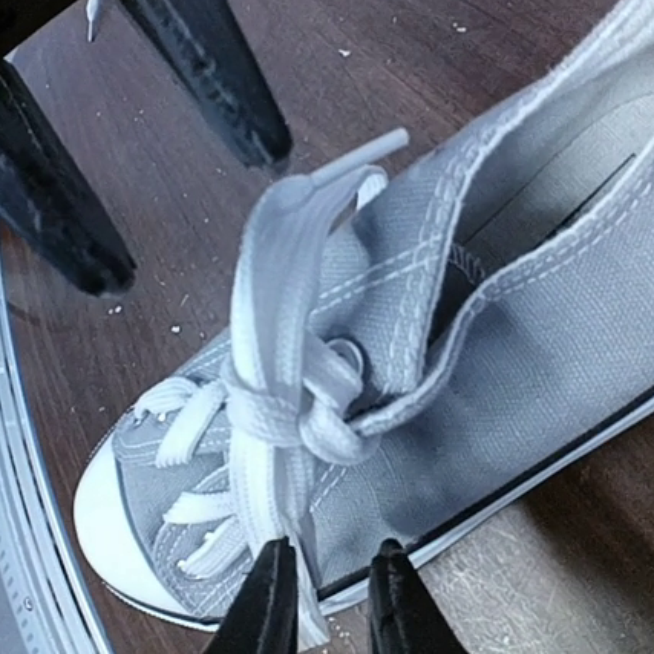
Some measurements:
**Question:** What left-right shift would put the TCP in line with the shoe at (565, 267), in millimetres?
**Answer:** 43 millimetres to the right

**Question:** Which direction along the image's vertical axis must the gripper shift to point at the shoe at (565, 267)?
**Answer:** up

**Question:** gripper pushed 39 millimetres where it points... still short of the shoe at (565, 267)? Write 1 for yes and 0 for no.
**Answer:** 0

